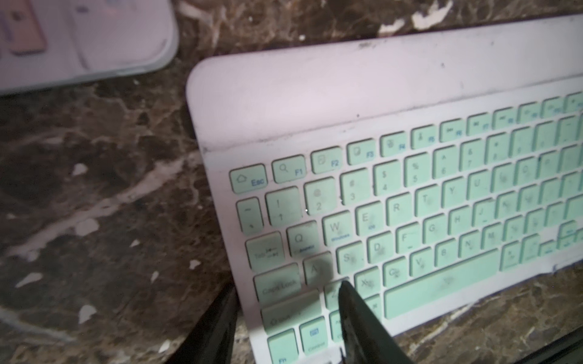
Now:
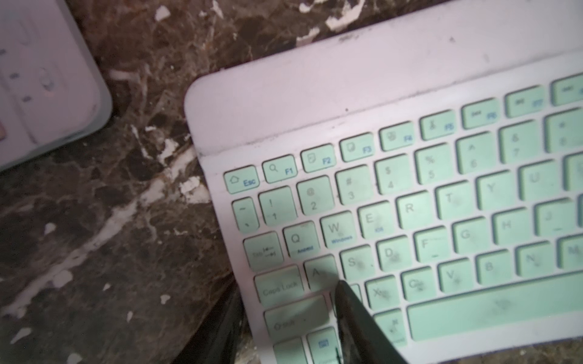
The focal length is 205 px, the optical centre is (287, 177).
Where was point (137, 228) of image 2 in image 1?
[178, 188]
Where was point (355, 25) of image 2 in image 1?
[435, 29]
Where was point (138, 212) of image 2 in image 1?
[183, 171]
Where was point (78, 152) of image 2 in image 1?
[126, 89]
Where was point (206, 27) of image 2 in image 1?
out of view
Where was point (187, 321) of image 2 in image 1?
[213, 289]
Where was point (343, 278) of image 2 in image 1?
moved
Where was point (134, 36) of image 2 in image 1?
out of view
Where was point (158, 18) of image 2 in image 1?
out of view
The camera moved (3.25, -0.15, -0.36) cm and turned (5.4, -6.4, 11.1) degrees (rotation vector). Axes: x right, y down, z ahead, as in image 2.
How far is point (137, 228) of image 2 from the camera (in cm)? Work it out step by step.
Same point in image 1: (178, 188)
Lens distortion: small
With the camera's turn undone = (178, 188) rotated by (-5.4, 6.4, -11.1) degrees = (210, 224)
Parallax in x = 210 − 137 = 73 px
Pixels from centre = 210 − 287 = -77 px
Depth = (focal length × move right − pixels from centre × move ahead) ÷ parallax = (205 × 3.25 − (-77) × (-0.36)) ÷ 73 = (666.25 − 27.72) ÷ 73 = 638.53 ÷ 73 = 8.7 cm
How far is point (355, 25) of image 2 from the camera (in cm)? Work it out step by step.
Same point in image 1: (435, 29)
Lens distortion: small, but non-square pixels can throw off triangulation
Estimated depth ≈ 9.1 cm
